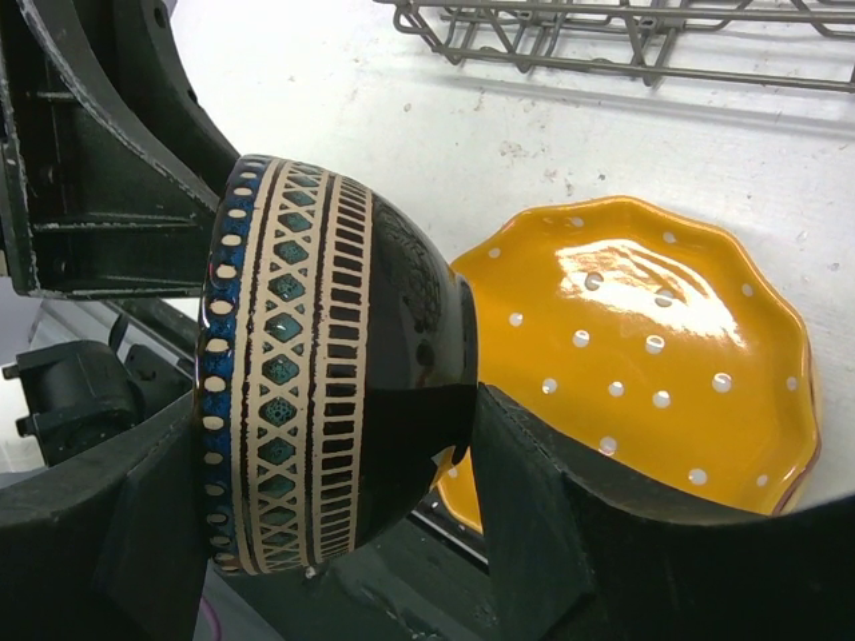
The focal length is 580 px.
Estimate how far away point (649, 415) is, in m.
0.287
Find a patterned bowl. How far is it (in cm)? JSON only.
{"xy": [337, 374], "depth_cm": 11.1}
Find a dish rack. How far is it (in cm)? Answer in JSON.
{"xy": [616, 36], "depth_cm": 37.7}
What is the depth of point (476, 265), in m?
0.341
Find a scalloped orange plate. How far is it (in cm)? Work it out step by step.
Position in the image: (644, 337)
Edges: (476, 248), (817, 419)
Size in pixels = sqrt((817 - 476)**2 + (419 - 248)**2) = 381 px
Real size ~ 17.8 cm
Depth = focal length * real size / size in pixels = 580 * 17.8 / 381 = 27.1 cm
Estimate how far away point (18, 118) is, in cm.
16.6
